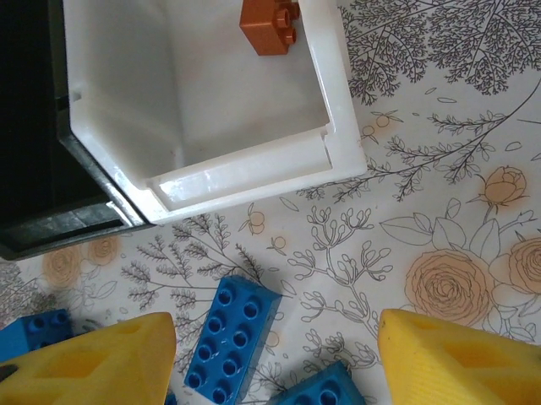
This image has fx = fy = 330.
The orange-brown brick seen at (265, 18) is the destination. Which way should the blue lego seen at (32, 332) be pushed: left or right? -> right
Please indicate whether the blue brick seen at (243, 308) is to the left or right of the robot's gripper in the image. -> left
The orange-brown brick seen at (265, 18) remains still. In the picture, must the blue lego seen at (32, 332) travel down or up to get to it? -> up
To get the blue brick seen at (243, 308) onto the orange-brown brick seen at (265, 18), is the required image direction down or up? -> up
